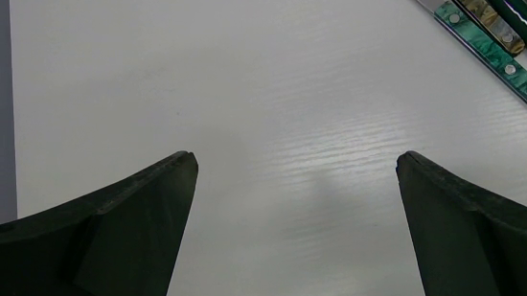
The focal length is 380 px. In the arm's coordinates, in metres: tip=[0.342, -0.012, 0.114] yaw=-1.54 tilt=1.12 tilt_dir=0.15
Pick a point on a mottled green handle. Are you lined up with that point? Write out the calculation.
Mottled green handle: at (501, 63)
Going straight down, the gripper lands at: (340, 172)
Error right in the image ≈ 0.102 m
Error up in the image ≈ 0.061 m
Image right, in the arm's axes = (cos(yaw), sin(yaw)) = (cos(-1.54), sin(-1.54)) = (0.031, -1.000)
Image up, in the arm's axes = (-sin(yaw), cos(yaw)) = (1.000, 0.031)
Move = error right · image right + error up · image up = 0.102 · (0.031, -1.000) + 0.061 · (1.000, 0.031) = (0.064, -0.100) m
Goal = tip + move = (0.342, -0.012) + (0.064, -0.100) = (0.406, -0.112) m
Distance to move = √(0.064² + (-0.100)²) = 0.119 m
Lined up (within 0.02 m)? 0.119 ≥ 0.02, so no
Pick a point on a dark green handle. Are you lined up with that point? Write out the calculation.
Dark green handle: at (518, 14)
Going straight down, the gripper lands at: (340, 172)
Error right in the image ≈ 0.114 m
Error up in the image ≈ 0.090 m
Image right, in the arm's axes = (cos(yaw), sin(yaw)) = (cos(-1.54), sin(-1.54)) = (0.031, -1.000)
Image up, in the arm's axes = (-sin(yaw), cos(yaw)) = (1.000, 0.031)
Move = error right · image right + error up · image up = 0.114 · (0.031, -1.000) + 0.090 · (1.000, 0.031) = (0.094, -0.111) m
Goal = tip + move = (0.342, -0.012) + (0.094, -0.111) = (0.436, -0.123) m
Distance to move = √(0.094² + (-0.111)²) = 0.145 m
Lined up (within 0.02 m)? 0.145 ≥ 0.02, so no
